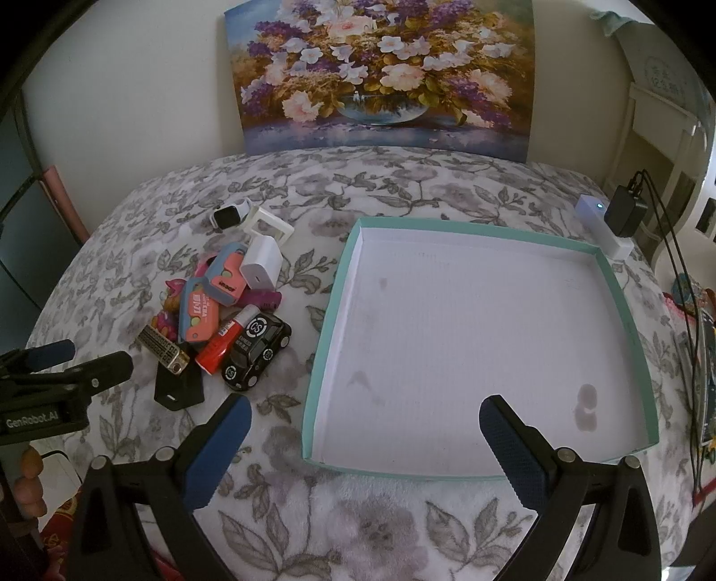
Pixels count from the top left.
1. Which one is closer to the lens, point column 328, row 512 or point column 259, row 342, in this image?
point column 328, row 512
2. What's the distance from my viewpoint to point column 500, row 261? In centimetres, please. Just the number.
25.7
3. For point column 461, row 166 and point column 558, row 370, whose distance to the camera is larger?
point column 461, row 166
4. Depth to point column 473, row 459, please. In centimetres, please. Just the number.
16.1
